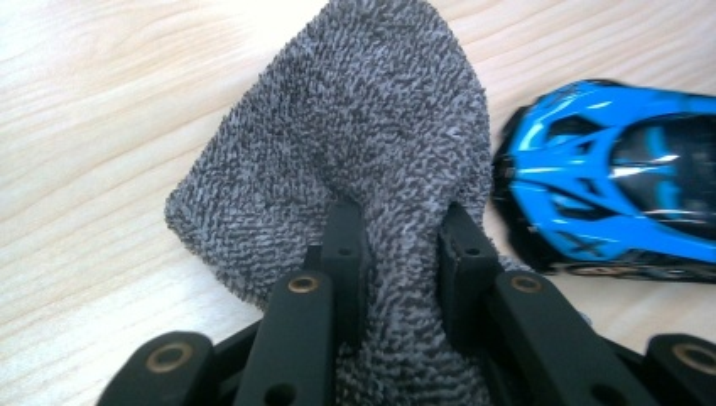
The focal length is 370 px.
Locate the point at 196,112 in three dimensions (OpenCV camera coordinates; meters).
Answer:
(-0.064, -0.036, 0.145)

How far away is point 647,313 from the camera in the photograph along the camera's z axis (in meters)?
0.13

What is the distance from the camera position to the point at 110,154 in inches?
5.41

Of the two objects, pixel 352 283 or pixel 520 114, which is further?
pixel 520 114

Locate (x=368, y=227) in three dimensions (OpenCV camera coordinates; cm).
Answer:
(0.3, 0.6, 8.7)

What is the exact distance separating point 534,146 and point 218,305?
0.12 meters

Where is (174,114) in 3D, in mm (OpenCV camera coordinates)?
(-73, -35, 145)

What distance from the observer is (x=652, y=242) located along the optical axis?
11.3 cm

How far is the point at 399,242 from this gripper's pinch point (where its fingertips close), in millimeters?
32

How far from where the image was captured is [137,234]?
0.420ft

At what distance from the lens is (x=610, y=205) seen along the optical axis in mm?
118

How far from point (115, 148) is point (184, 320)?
72mm

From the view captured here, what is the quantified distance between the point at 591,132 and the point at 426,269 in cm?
9.0

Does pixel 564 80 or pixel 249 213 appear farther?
pixel 564 80

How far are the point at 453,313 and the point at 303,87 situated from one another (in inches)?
2.73

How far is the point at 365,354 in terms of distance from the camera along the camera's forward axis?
0.08 meters

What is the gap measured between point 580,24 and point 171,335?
8.13 inches

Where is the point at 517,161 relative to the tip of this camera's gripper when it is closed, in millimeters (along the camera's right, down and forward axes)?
(46, -22, 14)

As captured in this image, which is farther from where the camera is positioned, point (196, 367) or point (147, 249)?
point (147, 249)

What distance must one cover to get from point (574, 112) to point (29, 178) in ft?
0.65

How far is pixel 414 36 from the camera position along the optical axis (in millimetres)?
96

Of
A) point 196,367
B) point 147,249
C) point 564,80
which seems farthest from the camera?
point 564,80

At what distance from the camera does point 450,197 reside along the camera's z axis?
0.09m

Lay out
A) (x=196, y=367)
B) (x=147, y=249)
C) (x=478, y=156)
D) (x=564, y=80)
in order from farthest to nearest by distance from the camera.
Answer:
(x=564, y=80) > (x=147, y=249) > (x=478, y=156) > (x=196, y=367)

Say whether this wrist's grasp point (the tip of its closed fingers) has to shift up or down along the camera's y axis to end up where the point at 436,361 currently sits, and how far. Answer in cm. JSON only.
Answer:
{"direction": "down", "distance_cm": 2.4}

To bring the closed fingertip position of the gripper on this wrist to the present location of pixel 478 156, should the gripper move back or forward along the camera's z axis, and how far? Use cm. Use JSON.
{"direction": "back", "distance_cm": 2.0}

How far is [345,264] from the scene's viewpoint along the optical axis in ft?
0.24
